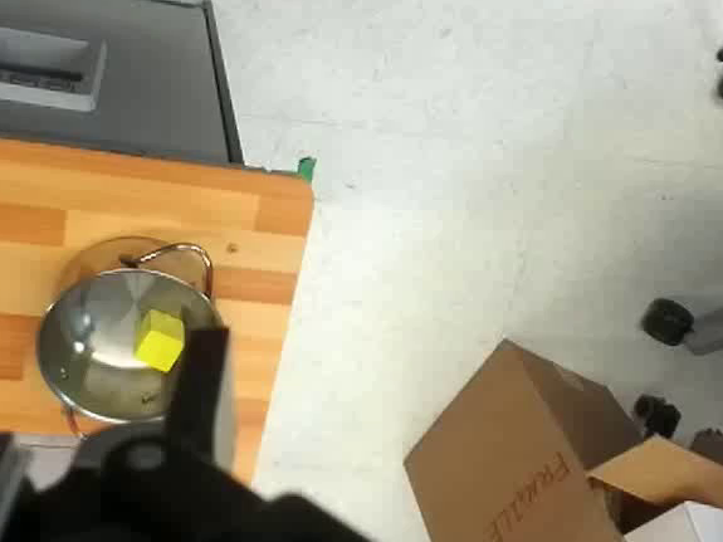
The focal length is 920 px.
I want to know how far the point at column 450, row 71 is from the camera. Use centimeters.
125.7 cm
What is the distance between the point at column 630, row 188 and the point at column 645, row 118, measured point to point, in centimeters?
10.9 cm
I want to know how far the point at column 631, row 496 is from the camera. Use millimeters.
1231 mm
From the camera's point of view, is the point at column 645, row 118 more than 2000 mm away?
no
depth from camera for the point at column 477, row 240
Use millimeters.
1392 mm
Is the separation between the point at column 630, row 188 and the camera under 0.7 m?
no
